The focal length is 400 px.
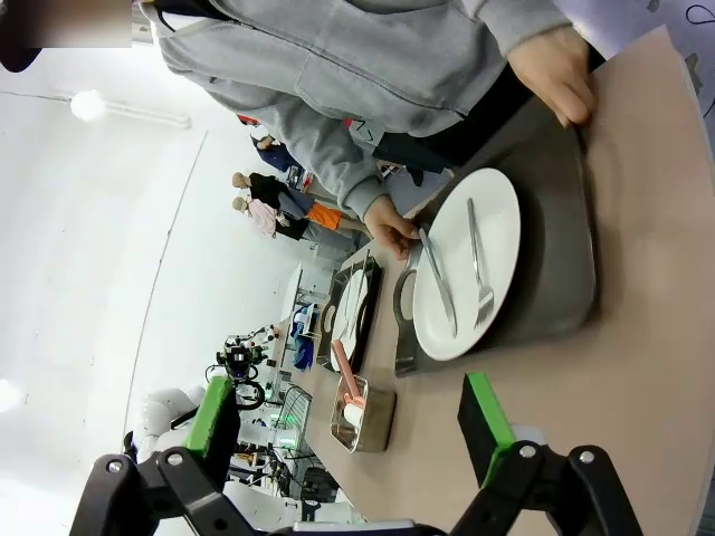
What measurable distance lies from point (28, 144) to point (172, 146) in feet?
7.967

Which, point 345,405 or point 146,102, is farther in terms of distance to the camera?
point 146,102

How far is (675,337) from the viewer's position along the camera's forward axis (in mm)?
221

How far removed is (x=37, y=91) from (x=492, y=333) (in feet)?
22.872

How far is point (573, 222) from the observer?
1.177ft

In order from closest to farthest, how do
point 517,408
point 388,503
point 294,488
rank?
point 517,408, point 388,503, point 294,488

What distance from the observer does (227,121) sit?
5614 mm

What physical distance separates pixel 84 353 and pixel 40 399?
40.61 inches

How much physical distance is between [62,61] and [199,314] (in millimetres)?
4192

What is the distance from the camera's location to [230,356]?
1.349 metres

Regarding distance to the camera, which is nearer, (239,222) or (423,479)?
(423,479)

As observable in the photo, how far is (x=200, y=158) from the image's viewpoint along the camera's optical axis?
569.8cm

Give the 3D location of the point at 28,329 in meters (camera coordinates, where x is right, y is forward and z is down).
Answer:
(-4.657, 4.325, 0.783)

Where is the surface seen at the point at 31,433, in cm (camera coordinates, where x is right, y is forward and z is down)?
(-470.9, 413.0, 229.5)

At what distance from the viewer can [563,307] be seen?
34.5cm

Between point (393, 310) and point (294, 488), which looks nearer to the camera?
point (393, 310)

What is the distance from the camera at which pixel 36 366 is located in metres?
4.316

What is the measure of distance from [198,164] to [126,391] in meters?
3.483

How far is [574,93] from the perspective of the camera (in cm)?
35.1

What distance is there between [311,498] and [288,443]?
338 mm

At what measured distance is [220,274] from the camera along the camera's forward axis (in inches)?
222.04

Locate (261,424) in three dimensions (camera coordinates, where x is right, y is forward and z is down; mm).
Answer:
(-599, 2343, 928)

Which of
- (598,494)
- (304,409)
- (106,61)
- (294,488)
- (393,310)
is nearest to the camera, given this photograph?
(598,494)
